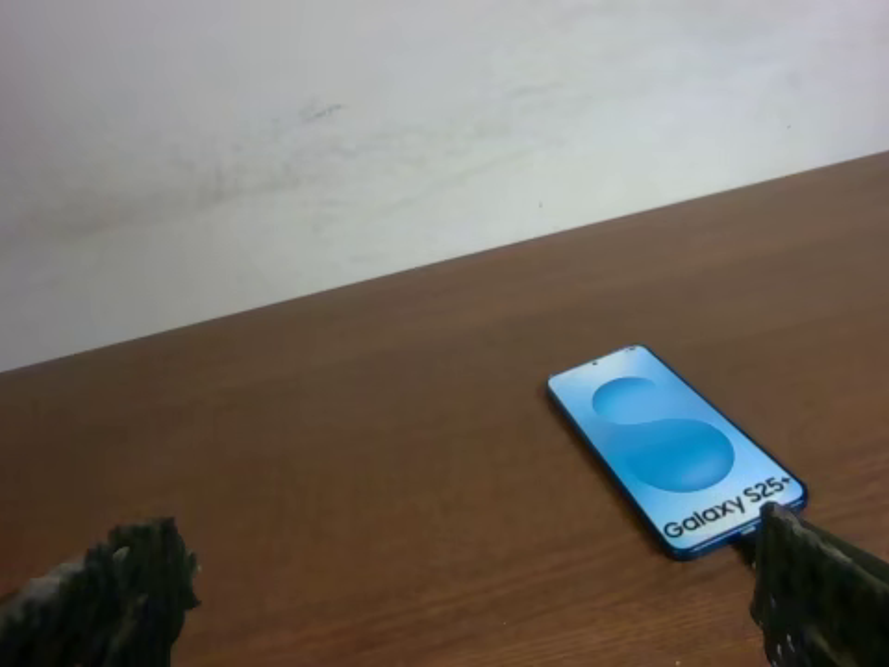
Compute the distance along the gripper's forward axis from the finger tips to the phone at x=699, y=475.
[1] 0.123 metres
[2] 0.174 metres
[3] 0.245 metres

2

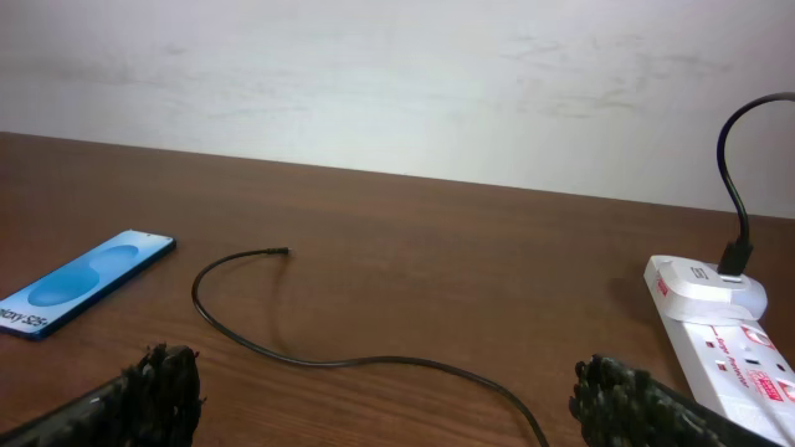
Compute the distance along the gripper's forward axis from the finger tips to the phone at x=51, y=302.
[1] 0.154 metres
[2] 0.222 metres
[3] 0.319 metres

2

